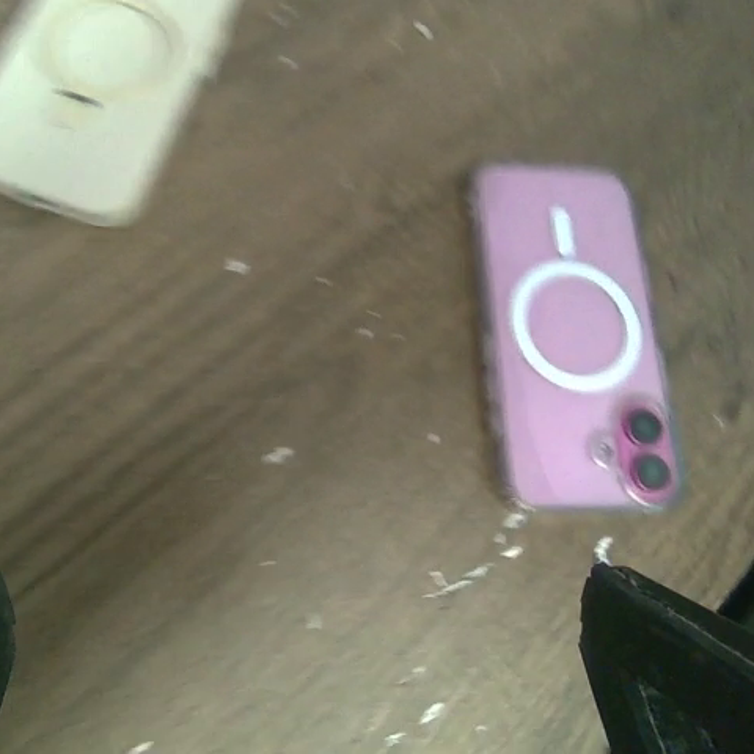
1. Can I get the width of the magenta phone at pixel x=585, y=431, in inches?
2.9
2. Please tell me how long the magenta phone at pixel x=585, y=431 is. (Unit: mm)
147
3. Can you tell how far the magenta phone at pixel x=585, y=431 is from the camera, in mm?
238
